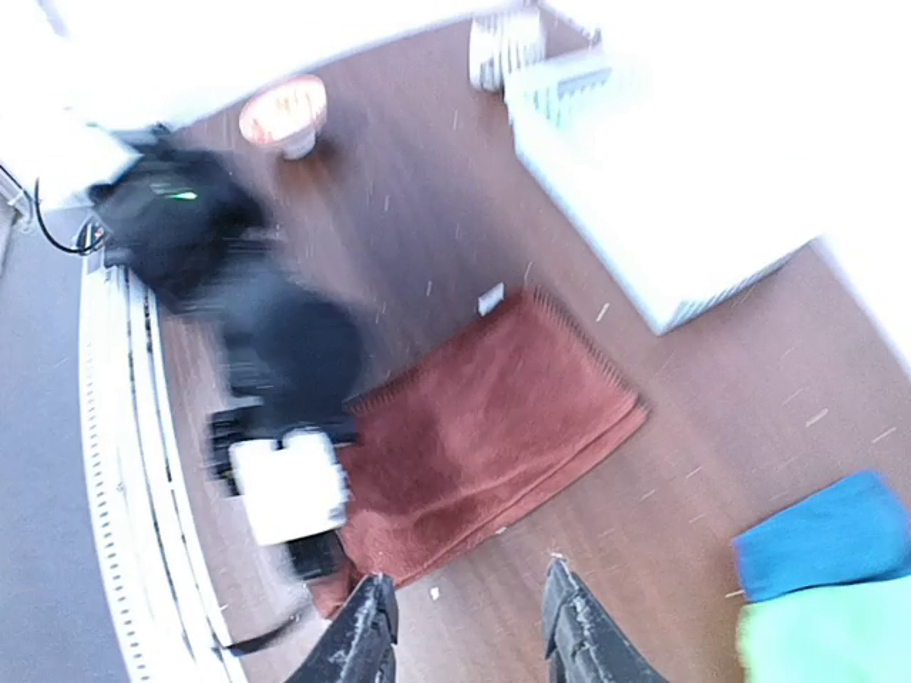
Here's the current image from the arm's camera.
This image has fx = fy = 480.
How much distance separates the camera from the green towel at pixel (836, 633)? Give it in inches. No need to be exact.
9 inches
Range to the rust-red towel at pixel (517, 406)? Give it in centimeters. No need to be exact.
39 centimeters
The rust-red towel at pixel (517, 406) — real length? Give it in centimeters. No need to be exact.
26 centimeters
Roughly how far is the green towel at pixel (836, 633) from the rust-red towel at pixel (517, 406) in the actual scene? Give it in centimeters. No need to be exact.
31 centimeters
